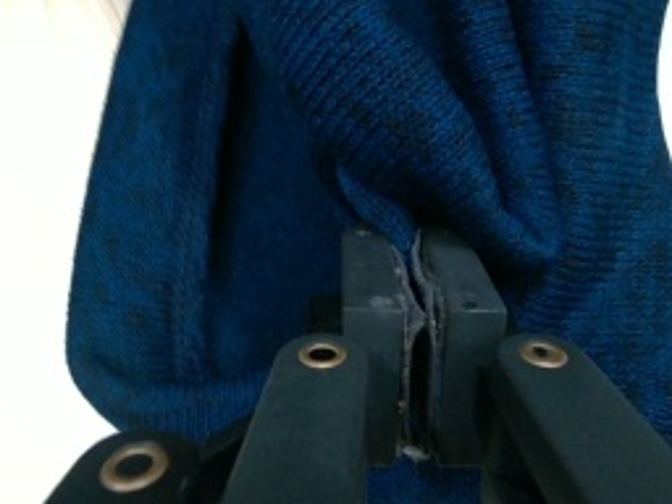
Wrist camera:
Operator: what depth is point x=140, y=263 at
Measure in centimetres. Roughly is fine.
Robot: About 13 cm.
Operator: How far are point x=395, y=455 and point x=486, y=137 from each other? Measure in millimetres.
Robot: That's roughly 71 mm.
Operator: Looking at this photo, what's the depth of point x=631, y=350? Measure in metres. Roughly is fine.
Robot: Roughly 0.12 m.
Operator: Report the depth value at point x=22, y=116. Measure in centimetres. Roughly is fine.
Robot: Somewhere near 16 cm.
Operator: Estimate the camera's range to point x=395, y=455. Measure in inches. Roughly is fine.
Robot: Looks like 3 in.
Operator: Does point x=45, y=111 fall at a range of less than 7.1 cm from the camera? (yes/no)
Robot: No.
